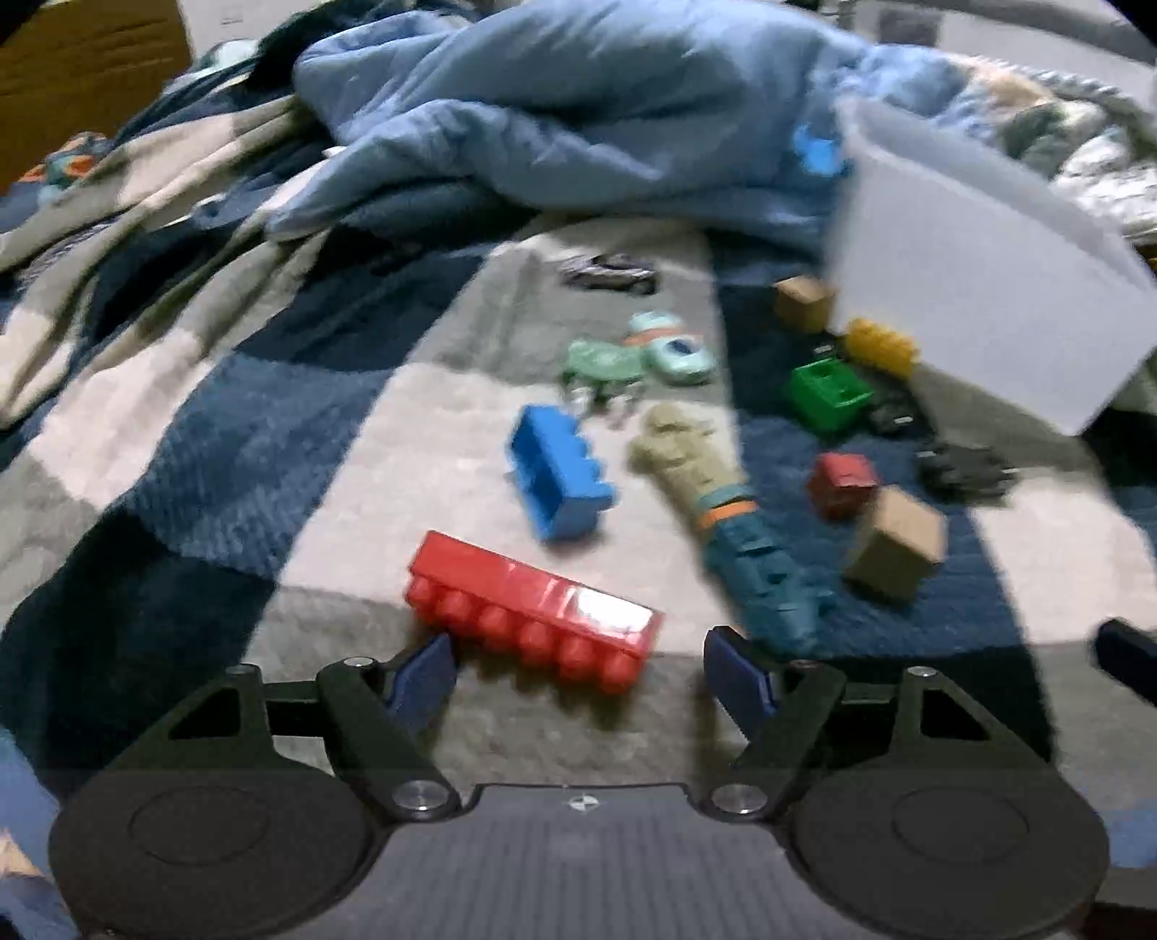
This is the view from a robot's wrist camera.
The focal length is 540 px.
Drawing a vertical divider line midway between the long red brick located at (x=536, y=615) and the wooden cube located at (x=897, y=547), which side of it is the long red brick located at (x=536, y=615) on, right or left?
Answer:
Left
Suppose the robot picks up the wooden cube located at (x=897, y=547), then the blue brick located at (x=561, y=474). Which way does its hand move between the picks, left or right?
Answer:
Left
